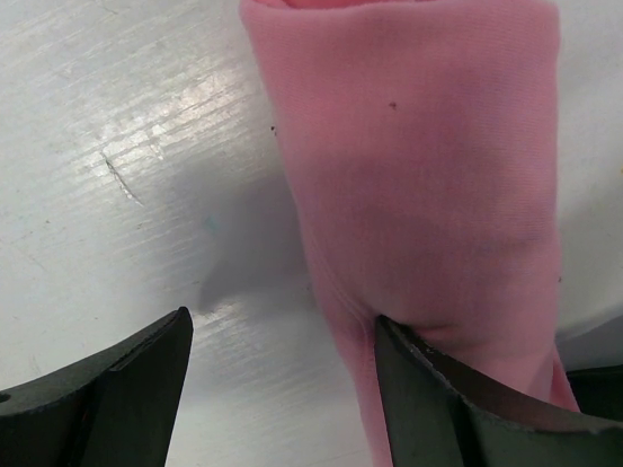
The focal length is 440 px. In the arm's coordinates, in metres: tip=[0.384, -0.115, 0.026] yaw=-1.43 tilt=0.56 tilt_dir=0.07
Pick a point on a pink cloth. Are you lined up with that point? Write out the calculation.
Pink cloth: at (415, 104)
Spot straight below the gripper: (281, 305)
Gap right in the image ≈ 0.041 m
Gap up in the image ≈ 0.070 m
Image right, in the arm's axes = (cos(yaw), sin(yaw)) = (cos(-1.43), sin(-1.43)) = (0.140, -0.990)
Image up, in the arm's axes = (-sin(yaw), cos(yaw)) = (0.990, 0.140)
Move = gap right * image right + gap up * image up = 0.041 * (0.140, -0.990) + 0.070 * (0.990, 0.140) = (0.075, -0.031) m
Goal = tip + move = (0.384, -0.115) + (0.075, -0.031) = (0.459, -0.146) m
Distance to move = sqrt(0.075^2 + (-0.031)^2) = 0.081 m
Lined up (within 0.02 m)? 0.081 >= 0.02, so no
